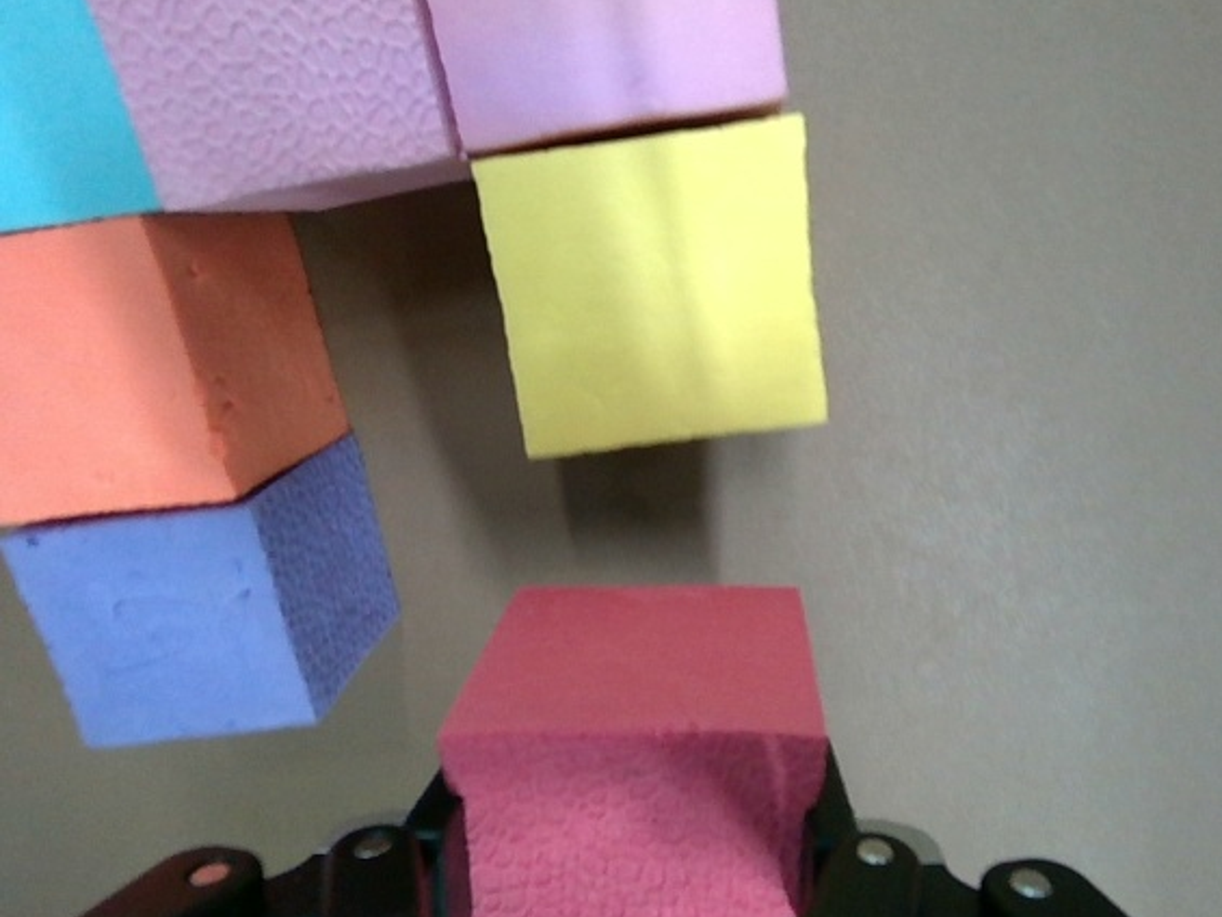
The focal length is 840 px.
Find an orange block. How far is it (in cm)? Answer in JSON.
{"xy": [165, 368], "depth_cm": 17.9}
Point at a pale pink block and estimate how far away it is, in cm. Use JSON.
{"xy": [574, 44], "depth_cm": 14.7}
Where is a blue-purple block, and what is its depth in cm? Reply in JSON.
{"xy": [223, 617], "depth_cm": 19.8}
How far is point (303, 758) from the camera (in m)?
0.282
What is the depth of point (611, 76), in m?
0.148
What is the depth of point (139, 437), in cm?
18.4
